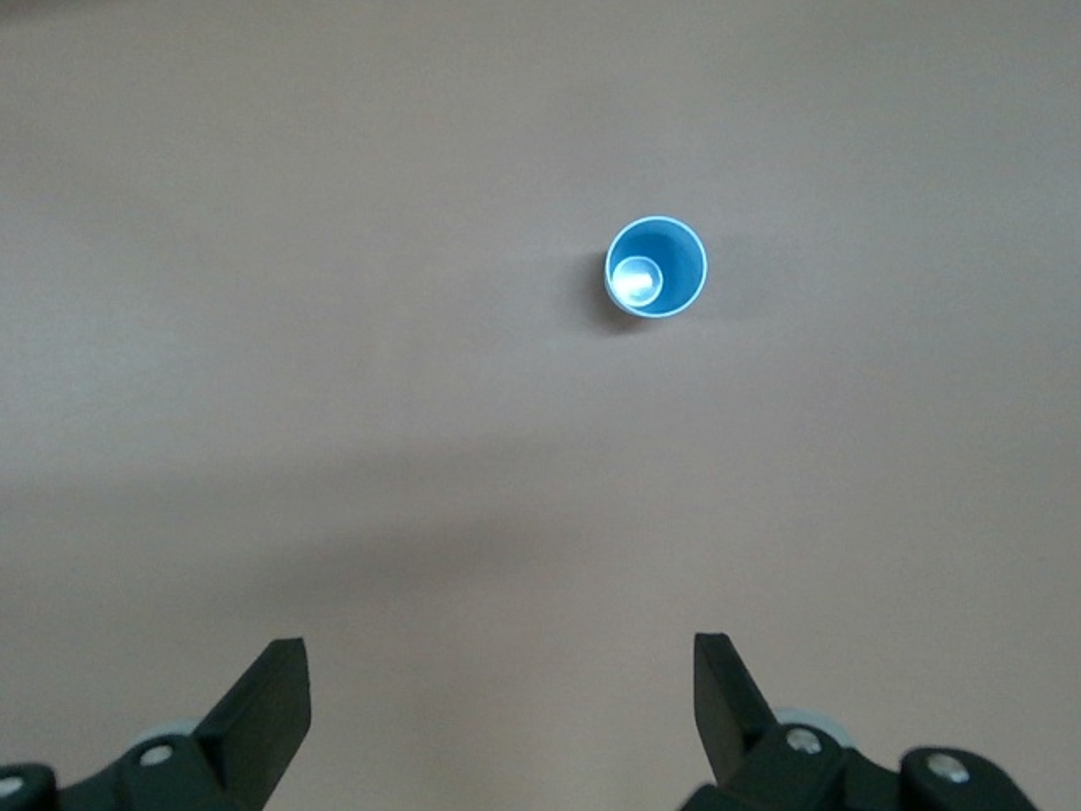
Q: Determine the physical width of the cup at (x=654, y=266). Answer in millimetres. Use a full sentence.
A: In reality, the cup at (x=654, y=266) is 90 mm wide.
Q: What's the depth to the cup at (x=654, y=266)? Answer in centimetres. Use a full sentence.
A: The distance between the lens and the cup at (x=654, y=266) is 58.7 cm.
